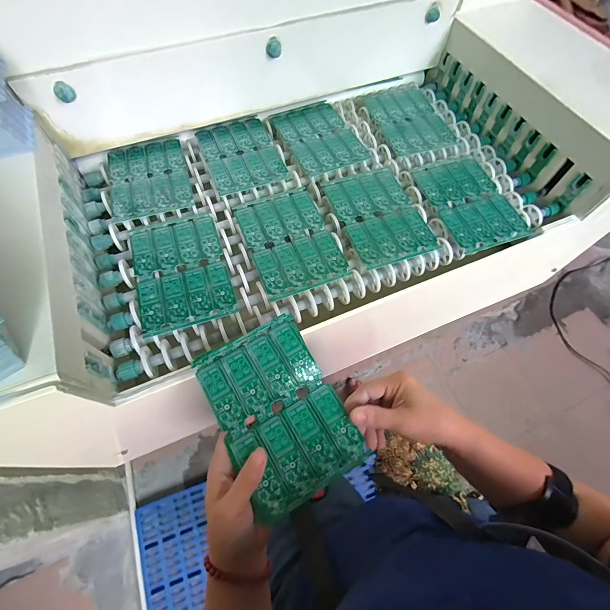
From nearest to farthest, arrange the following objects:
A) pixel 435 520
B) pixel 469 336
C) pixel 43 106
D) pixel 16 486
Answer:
pixel 435 520 < pixel 43 106 < pixel 16 486 < pixel 469 336

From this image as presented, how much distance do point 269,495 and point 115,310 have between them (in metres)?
0.318

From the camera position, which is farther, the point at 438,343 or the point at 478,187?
the point at 438,343

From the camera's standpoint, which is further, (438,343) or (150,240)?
(438,343)

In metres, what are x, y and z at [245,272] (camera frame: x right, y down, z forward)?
(-0.085, -0.047, 0.473)

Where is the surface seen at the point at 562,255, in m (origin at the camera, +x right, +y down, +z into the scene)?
(0.566, -0.109, 0.724)

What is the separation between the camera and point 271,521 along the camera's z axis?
12.27 inches

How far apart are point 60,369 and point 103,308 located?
155 millimetres

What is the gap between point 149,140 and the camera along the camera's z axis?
564 millimetres

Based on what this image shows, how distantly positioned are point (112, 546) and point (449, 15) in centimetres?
170.7

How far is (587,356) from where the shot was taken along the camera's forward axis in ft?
4.665

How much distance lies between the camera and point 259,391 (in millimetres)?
351

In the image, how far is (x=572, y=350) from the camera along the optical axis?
4.725 ft

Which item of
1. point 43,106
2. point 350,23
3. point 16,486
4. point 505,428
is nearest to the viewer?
point 43,106

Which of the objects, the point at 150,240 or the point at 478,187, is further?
the point at 478,187

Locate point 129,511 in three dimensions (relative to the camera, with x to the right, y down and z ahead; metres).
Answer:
(-0.618, 0.725, 1.157)

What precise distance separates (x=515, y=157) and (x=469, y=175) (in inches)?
4.82

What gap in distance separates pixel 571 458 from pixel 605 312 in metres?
0.730

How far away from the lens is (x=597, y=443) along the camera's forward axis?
4.185ft

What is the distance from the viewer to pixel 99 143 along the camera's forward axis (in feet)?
1.691

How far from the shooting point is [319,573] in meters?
0.382

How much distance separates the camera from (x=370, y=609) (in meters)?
0.258

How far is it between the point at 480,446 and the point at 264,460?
0.730 feet
